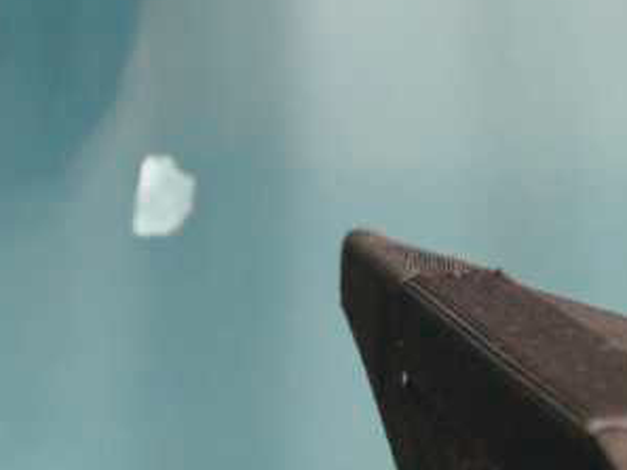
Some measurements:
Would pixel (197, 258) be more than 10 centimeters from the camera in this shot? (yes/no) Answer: yes
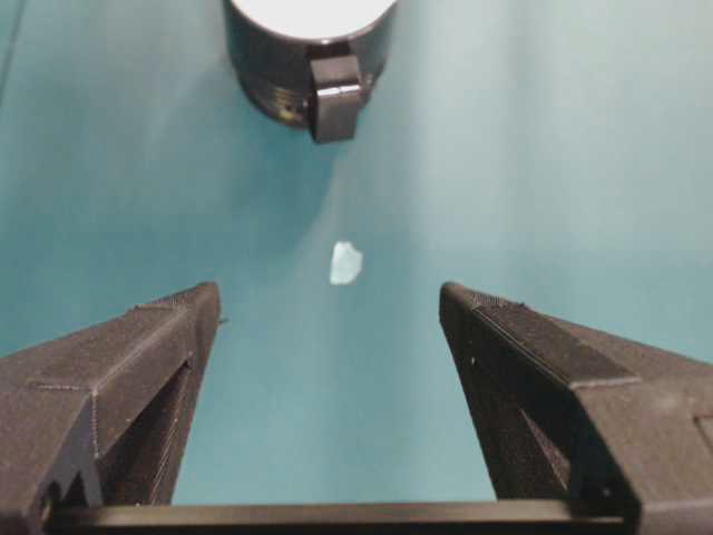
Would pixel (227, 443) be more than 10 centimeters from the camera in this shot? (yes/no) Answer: yes
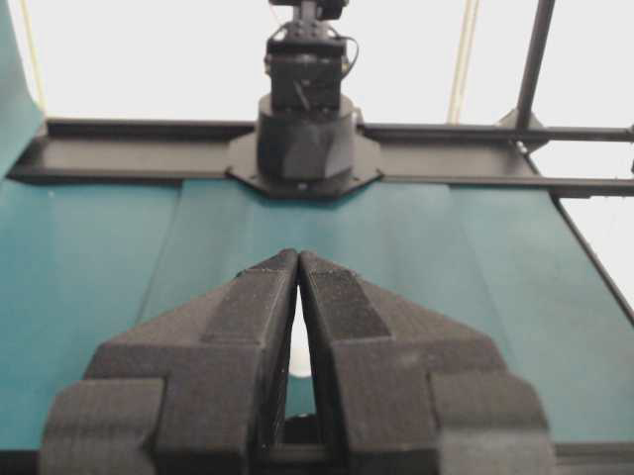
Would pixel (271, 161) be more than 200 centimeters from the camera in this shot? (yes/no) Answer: no
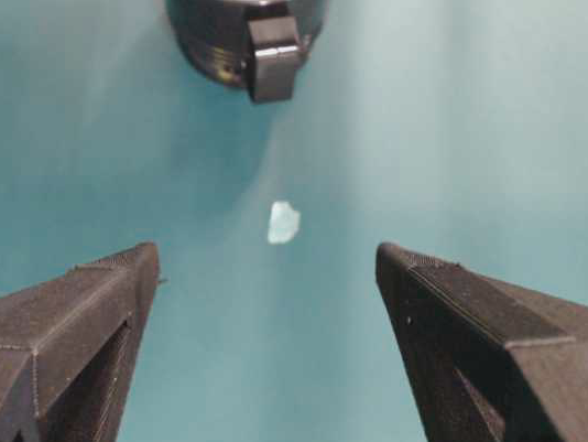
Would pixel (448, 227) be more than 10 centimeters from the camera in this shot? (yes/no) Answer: yes
